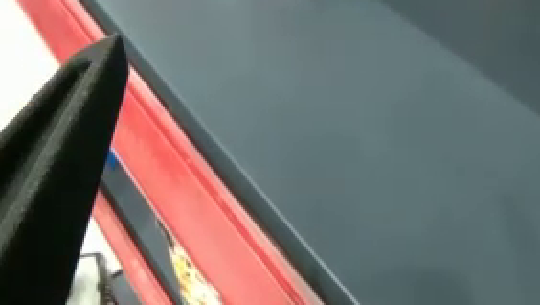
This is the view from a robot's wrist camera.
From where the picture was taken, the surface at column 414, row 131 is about 24.7 cm away.
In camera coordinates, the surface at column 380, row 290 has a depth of 21.3 cm.
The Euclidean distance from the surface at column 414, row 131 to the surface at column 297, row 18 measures 8.9 cm.
